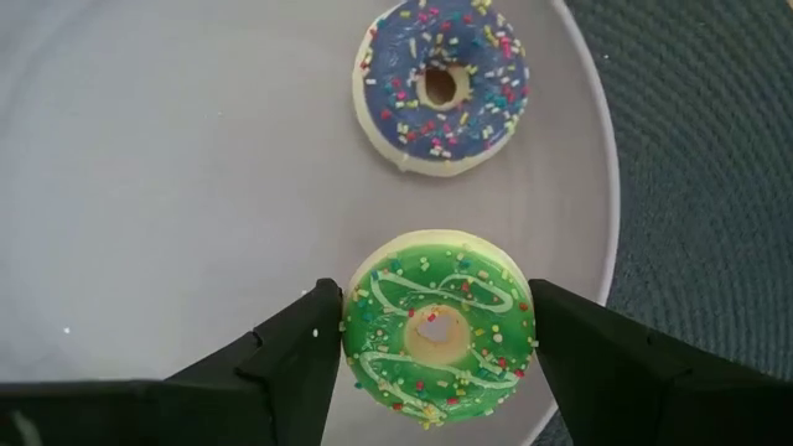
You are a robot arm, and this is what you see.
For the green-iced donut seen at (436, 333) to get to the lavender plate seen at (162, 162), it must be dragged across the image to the left.
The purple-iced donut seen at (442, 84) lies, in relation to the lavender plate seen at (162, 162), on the right side of it in the image.
